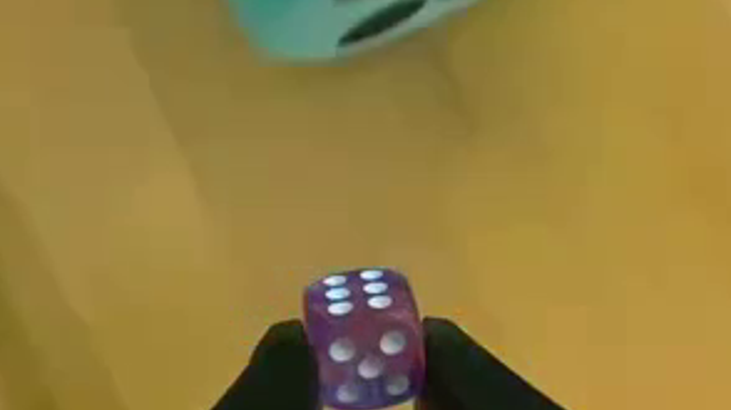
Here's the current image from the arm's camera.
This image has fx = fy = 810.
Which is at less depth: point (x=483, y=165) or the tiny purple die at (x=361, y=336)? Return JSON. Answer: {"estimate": "tiny purple die at (x=361, y=336)"}
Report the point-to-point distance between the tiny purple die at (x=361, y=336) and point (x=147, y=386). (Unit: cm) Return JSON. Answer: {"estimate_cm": 8.2}
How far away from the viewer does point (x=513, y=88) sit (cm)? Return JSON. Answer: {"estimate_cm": 17.1}
